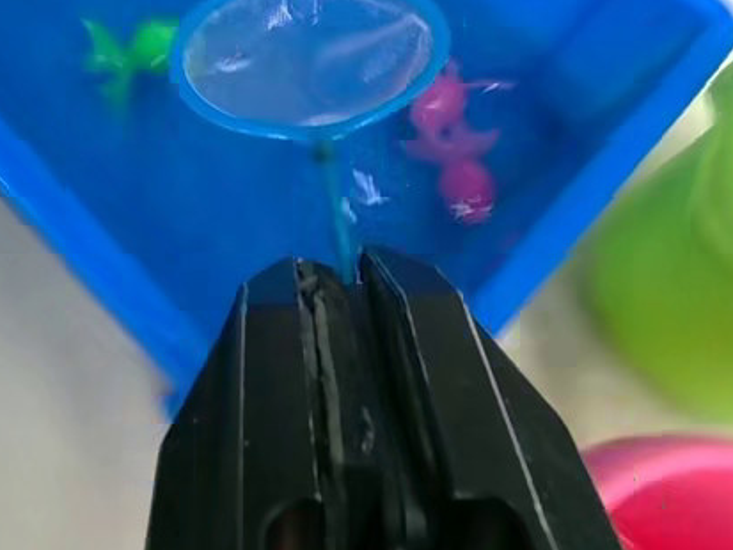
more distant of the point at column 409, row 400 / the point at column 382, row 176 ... the point at column 382, row 176
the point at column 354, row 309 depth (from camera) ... 0.077 m
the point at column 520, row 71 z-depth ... 0.253 m
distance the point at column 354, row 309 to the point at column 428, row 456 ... 0.020 m
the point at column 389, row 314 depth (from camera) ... 0.074 m
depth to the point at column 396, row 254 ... 0.084 m
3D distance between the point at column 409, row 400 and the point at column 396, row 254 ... 0.023 m
